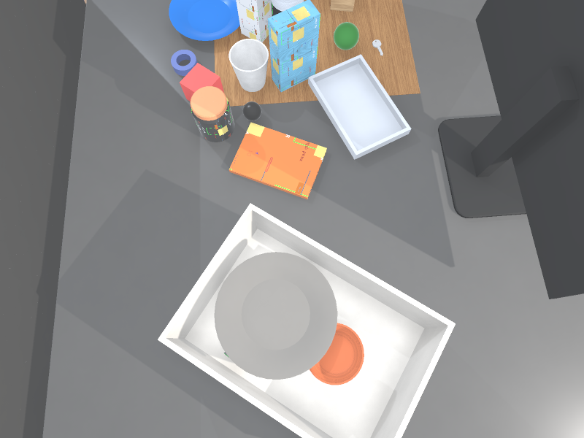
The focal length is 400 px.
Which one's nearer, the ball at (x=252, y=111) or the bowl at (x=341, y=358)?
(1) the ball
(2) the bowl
(2) the bowl

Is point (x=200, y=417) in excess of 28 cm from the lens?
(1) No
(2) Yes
(2) Yes

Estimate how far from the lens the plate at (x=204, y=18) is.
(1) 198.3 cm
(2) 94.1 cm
(2) 94.1 cm

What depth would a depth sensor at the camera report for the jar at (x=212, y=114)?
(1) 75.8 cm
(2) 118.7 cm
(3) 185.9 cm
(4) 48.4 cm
(1) 75.8 cm

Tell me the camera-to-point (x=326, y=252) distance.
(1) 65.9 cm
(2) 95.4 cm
(1) 65.9 cm

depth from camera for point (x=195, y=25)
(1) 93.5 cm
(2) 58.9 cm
(1) 93.5 cm

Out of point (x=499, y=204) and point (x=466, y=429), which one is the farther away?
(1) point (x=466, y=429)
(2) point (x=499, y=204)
(2) point (x=499, y=204)

